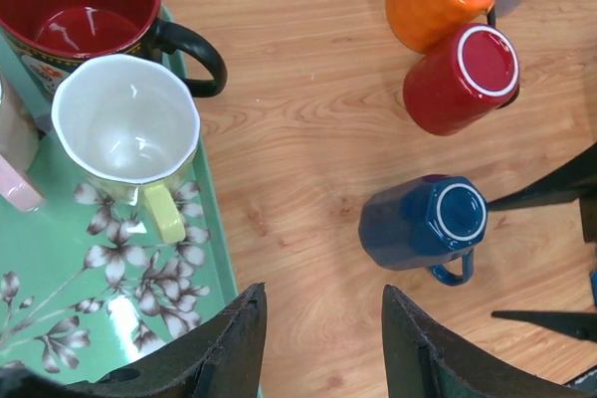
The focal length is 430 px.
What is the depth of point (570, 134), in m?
0.547
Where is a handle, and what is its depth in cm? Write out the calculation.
Pixel: (159, 203)
Endpoints: (151, 185), (177, 241)
Apparent span = sqrt((177 - 151)^2 + (241 - 185)^2) = 62 px
Actual span ≈ 3.9 cm
Depth = focal length * actual span / apparent span = 430 * 3.9 / 62 = 27.0 cm
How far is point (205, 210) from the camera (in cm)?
38.0
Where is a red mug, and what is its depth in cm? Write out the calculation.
Pixel: (461, 84)
Endpoints: (440, 42), (480, 116)
Apparent span = sqrt((480 - 440)^2 + (116 - 42)^2) = 84 px
Actual span ≈ 8.1 cm
Depth = focal length * actual span / apparent span = 430 * 8.1 / 84 = 41.5 cm
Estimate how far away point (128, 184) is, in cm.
26.3
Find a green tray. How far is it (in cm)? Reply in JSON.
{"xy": [19, 271], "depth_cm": 32.9}
